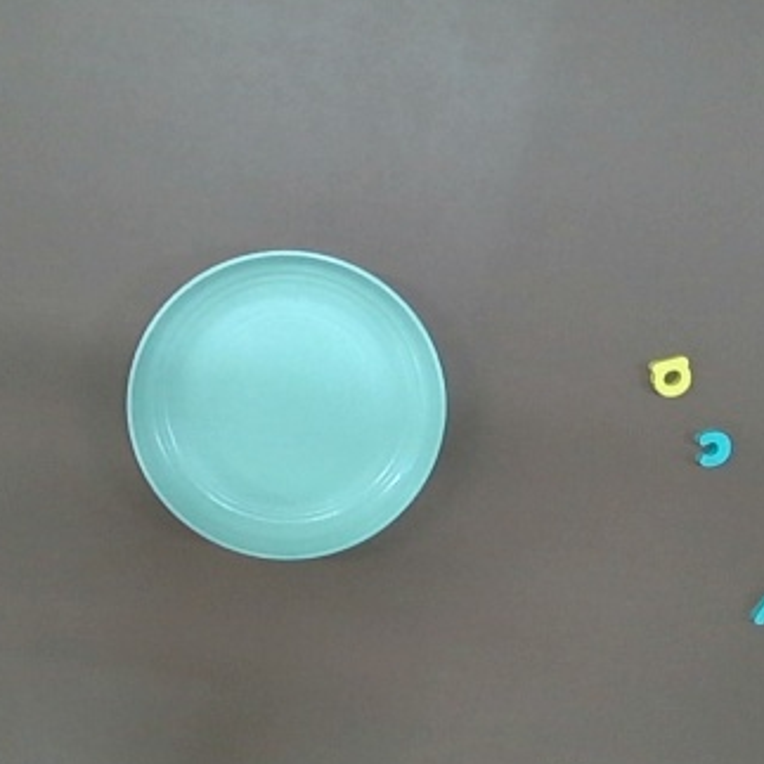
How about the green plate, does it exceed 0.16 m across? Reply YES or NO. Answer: YES
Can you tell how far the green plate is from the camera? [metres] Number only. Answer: 0.592
